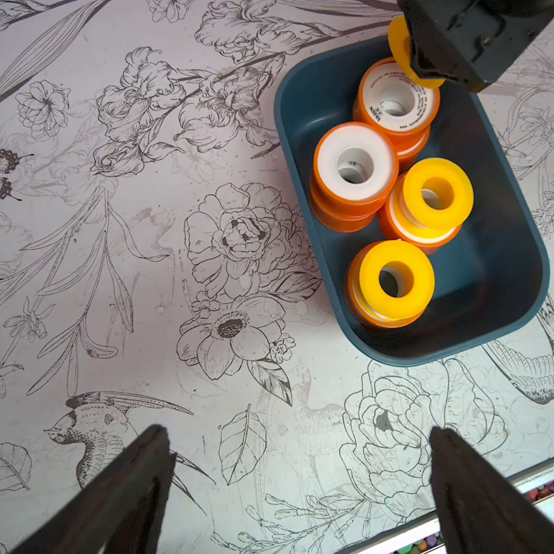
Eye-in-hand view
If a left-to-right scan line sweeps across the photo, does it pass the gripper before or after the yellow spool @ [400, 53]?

Before.

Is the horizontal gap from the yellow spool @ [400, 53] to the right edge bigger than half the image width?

No.

